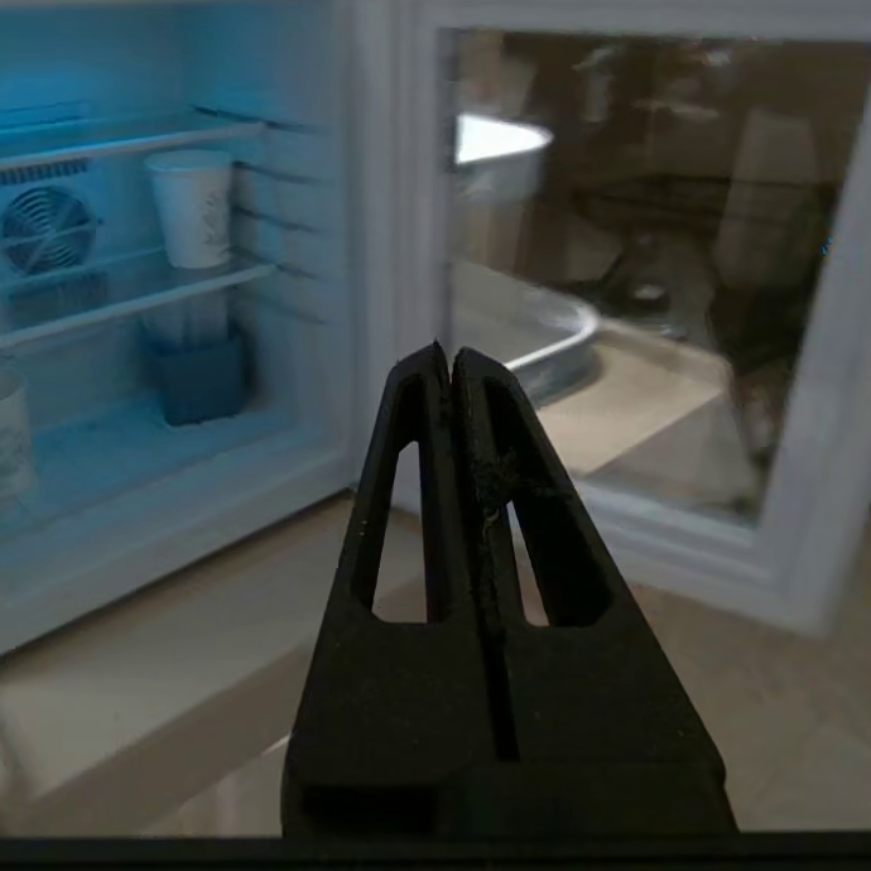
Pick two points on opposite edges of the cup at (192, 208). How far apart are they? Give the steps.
True size ≈ 5.9 cm
Opposite edges: (157, 208), (229, 208)
Apparent size = 229 - 157 = 72 px
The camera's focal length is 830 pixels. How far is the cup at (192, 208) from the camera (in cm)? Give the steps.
Distance from the camera = focal length * true size / apparent size = 830 * 5.9 / 72 = 68.0 cm
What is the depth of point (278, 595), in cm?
65.3
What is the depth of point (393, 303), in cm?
62.6
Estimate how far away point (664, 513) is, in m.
0.613
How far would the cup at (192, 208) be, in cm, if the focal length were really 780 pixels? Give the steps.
Distance from the camera = focal length * true size / apparent size = 780 * 5.9 / 72 = 63.9 cm
